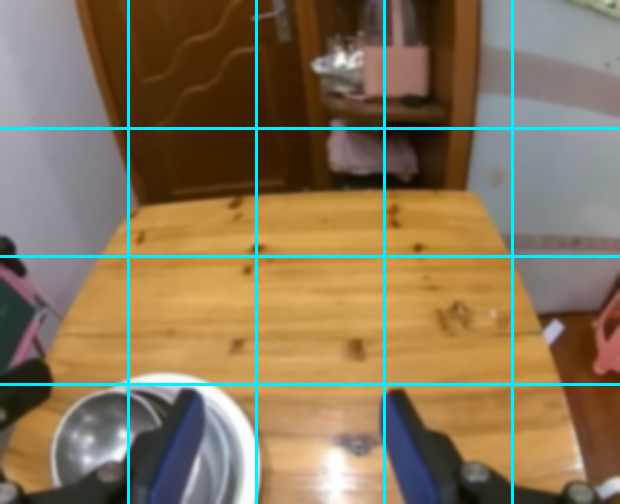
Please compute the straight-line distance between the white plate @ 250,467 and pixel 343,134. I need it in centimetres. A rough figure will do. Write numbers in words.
One hundred nineteen centimetres.
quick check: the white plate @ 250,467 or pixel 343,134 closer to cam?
The white plate @ 250,467.
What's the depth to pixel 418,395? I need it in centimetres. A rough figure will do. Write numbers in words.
Thirty-six centimetres.
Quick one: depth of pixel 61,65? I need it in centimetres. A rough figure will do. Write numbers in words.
One hundred ten centimetres.
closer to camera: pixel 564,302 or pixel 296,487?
Pixel 296,487.
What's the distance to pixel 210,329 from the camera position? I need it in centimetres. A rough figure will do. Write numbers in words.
Forty-six centimetres.
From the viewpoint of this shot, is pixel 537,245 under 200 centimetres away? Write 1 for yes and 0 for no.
1
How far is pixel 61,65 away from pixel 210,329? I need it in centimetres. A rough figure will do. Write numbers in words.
One hundred thirty-two centimetres.
